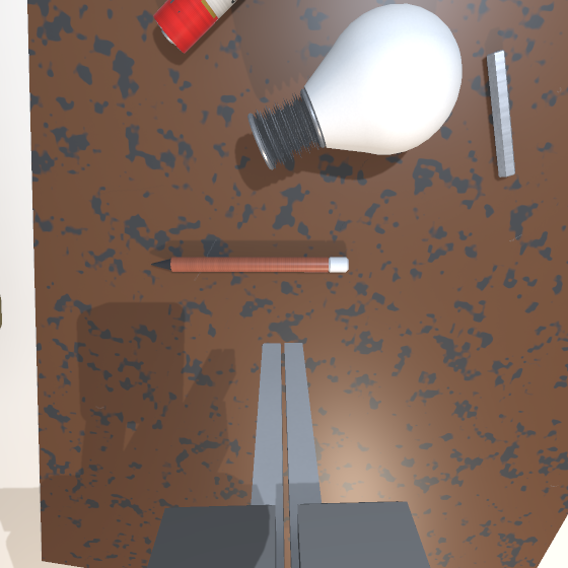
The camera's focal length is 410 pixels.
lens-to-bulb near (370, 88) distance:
15 centimetres
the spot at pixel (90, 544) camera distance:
30 centimetres
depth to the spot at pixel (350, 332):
24 centimetres
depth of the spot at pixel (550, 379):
24 centimetres
